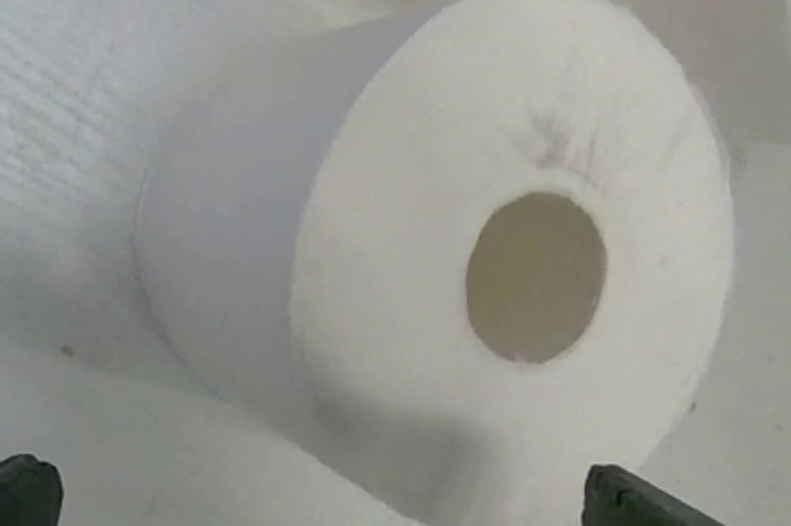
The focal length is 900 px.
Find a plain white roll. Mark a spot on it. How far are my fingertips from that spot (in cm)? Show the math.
Where the fingertips would meet: at (315, 480), depth: about 14.9 cm
Plain white roll: at (438, 207), depth: about 16.5 cm
Ahead = object depth - fingertip depth = 16.5 - 14.9 = 1.6 cm
Right of the fingertips: about 2.2 cm
Down from the fingertips: about -4.8 cm
Distance = sqrt(ahead^2 + right^2 + down^2) = sqrt(1.6^2 + 2.2^2 + (-4.8)^2) = 5.5 cm
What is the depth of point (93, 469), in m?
0.251
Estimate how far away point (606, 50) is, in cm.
17.4
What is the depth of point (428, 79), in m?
0.158
